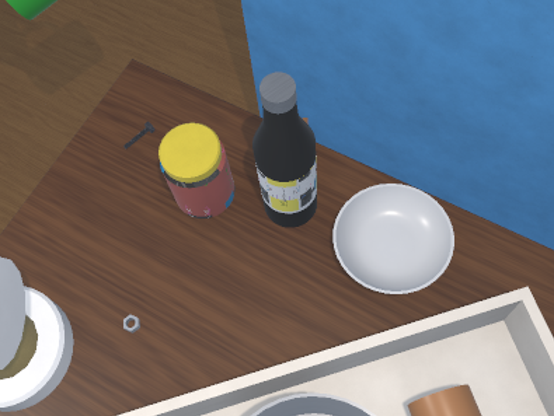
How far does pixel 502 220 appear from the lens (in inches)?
50.40

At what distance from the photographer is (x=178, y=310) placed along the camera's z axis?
0.73m

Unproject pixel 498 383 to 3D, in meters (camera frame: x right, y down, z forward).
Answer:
(0.217, 0.172, 0.678)

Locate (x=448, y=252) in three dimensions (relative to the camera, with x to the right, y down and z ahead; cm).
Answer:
(17.6, 4.6, 71.3)

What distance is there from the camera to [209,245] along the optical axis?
760 mm

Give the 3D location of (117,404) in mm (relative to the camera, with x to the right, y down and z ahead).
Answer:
(-165, 203, 695)

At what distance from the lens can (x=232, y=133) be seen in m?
0.82

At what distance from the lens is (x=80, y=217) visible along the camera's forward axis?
0.79 meters

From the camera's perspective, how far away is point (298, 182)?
0.67m

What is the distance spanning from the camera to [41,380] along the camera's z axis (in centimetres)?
67.4

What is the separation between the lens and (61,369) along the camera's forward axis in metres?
0.69

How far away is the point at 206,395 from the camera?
0.62 meters
